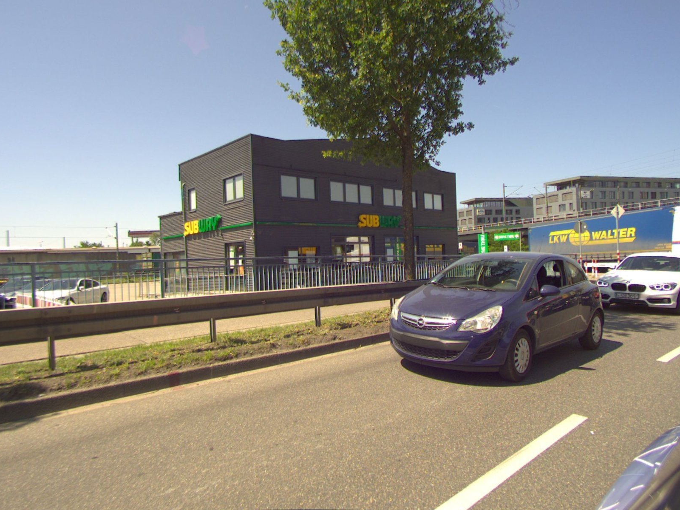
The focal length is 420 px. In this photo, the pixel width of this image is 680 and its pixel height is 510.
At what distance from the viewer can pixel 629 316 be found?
9834 mm

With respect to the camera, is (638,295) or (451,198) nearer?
(638,295)

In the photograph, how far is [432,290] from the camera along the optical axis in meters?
5.77

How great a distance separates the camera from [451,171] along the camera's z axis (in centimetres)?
3104

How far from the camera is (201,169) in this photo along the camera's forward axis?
22.1 m

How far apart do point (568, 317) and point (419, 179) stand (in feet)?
75.7

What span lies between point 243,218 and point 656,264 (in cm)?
1527

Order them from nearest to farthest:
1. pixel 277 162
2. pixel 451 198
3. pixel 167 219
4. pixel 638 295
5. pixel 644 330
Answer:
1. pixel 644 330
2. pixel 638 295
3. pixel 277 162
4. pixel 167 219
5. pixel 451 198

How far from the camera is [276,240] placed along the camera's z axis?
1972 cm

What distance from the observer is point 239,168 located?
1939cm

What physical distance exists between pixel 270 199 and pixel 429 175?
537 inches

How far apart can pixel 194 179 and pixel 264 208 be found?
5996 mm

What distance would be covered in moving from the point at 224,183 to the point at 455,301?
17.5 m

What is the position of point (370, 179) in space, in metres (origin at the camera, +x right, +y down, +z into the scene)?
(1.74, -4.20, 24.61)

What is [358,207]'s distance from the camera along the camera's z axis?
2382cm

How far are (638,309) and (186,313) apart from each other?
1079 cm

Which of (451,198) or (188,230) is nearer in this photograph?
(188,230)

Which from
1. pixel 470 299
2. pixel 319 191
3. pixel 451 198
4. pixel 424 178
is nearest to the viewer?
pixel 470 299

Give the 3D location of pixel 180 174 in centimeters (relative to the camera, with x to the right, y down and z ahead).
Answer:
(-923, -445, 2371)

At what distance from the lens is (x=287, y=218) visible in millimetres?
20162

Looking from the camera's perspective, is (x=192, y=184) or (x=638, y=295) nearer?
(x=638, y=295)

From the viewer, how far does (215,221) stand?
2086 cm

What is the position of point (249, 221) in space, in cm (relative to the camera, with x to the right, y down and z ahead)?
(-415, -147, 1899)
